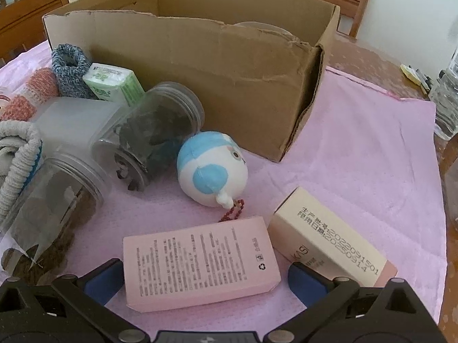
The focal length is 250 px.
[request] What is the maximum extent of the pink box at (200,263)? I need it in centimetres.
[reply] 7.9cm
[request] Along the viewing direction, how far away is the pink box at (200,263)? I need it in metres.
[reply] 0.126m
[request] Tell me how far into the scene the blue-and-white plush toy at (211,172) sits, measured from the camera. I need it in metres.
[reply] 0.143m
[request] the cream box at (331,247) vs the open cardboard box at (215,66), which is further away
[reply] the open cardboard box
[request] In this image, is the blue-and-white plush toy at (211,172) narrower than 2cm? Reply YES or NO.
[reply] NO
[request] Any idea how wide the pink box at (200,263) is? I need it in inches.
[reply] 1.6in
